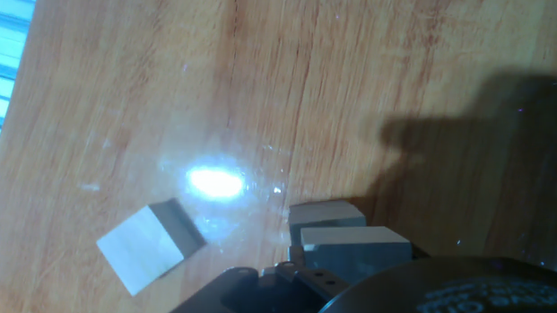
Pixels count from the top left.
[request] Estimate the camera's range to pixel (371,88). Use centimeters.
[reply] 35.9
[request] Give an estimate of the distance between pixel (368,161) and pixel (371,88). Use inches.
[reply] 2.6
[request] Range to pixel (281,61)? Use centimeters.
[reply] 36.2
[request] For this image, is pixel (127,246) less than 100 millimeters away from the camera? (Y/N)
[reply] N
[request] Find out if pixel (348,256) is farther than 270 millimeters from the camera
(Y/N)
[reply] N
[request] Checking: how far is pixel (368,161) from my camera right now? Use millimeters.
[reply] 359
